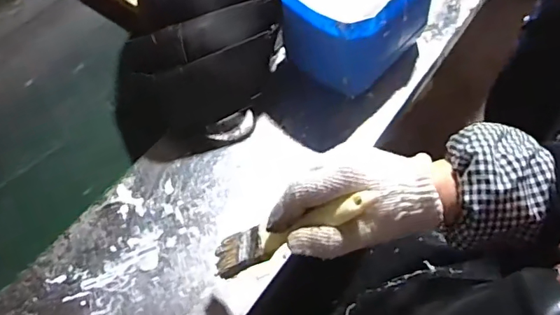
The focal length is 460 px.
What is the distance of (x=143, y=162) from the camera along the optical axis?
55.8 cm

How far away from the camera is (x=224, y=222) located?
0.506m

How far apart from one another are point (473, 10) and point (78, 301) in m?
0.664

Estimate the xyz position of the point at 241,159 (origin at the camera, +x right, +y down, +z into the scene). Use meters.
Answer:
(-0.045, 0.003, 0.547)

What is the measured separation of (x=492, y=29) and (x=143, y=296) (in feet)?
5.328

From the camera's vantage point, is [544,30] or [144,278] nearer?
[144,278]

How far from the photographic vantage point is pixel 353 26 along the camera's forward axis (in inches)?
19.79

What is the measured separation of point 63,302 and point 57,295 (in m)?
0.011

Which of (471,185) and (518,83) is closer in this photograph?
(471,185)

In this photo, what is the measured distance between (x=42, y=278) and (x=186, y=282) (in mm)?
150

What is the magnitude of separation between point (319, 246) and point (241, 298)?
0.159 metres

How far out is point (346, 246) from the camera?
33.6cm

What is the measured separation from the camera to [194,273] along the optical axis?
0.475 m

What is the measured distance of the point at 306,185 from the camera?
0.341 meters

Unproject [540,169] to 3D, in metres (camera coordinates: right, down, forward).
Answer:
(0.193, 0.008, 0.346)

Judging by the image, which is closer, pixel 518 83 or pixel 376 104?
pixel 376 104

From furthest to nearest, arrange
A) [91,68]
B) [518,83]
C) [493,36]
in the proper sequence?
[493,36] → [518,83] → [91,68]

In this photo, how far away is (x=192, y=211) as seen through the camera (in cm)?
51.5

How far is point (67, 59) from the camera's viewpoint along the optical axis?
0.675 m

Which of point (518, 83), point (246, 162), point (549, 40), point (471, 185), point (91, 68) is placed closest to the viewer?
point (471, 185)

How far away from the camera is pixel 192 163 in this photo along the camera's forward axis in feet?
1.807

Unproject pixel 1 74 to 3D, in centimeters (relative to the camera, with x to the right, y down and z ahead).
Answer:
(-40.6, -12.1, 66.6)

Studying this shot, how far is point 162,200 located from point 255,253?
0.587 ft
